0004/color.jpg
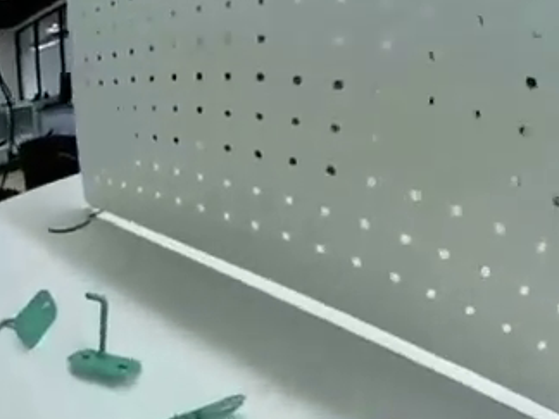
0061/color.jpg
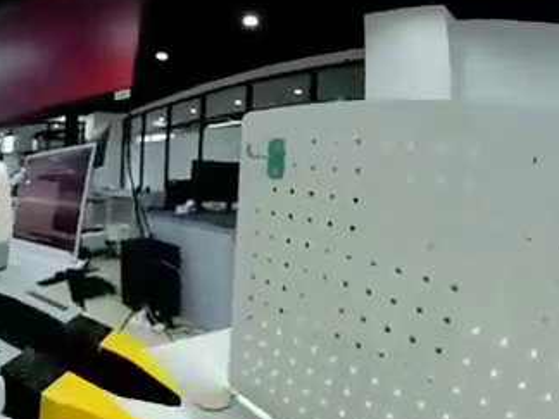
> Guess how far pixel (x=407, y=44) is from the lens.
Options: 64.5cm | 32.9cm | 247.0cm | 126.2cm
247.0cm
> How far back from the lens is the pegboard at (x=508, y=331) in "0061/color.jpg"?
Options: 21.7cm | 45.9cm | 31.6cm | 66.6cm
21.7cm
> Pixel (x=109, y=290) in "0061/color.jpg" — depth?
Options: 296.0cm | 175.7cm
296.0cm
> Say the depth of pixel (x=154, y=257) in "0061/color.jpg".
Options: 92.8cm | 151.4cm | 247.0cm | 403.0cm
247.0cm
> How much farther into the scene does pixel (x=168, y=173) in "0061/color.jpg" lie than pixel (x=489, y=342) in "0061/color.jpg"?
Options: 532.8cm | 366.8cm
532.8cm
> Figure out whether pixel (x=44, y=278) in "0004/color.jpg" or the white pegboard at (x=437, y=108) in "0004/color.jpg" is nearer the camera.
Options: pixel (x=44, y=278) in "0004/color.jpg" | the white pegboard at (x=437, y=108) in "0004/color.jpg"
the white pegboard at (x=437, y=108) in "0004/color.jpg"
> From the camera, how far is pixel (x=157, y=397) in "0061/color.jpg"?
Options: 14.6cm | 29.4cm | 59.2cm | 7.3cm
14.6cm
